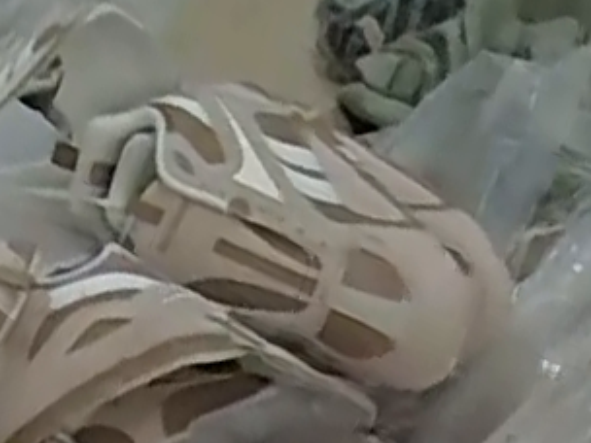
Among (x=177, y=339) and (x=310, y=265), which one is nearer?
(x=177, y=339)

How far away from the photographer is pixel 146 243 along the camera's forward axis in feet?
2.389

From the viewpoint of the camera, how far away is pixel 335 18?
4.503 ft

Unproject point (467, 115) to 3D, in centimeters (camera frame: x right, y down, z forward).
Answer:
(14.8, -9.1, 100.1)

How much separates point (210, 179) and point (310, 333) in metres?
0.112

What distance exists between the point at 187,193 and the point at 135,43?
13.1 centimetres

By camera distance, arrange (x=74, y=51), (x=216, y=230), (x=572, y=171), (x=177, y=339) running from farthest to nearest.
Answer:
(x=572, y=171), (x=74, y=51), (x=216, y=230), (x=177, y=339)

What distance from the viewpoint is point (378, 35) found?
1375mm

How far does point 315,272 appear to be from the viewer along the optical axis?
0.719 metres

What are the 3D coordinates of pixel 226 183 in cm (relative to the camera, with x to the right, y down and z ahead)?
(-4.2, -2.3, 71.4)

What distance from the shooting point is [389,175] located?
77.6 centimetres

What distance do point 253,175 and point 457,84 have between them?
329 mm

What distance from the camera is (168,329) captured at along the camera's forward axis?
2.019 ft

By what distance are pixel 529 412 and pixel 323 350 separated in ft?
0.437

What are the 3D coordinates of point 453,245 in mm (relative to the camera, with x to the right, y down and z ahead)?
(103, 16, 755)

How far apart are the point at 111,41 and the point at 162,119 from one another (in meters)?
0.081

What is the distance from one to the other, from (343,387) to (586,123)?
0.400m

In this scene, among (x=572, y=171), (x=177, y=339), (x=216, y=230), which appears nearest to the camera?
(x=177, y=339)

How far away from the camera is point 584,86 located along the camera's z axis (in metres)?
0.999

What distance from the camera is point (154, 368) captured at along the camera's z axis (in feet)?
1.941

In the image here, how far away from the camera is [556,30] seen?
4.277 feet

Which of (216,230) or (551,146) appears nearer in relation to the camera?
(216,230)

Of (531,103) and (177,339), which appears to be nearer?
(177,339)
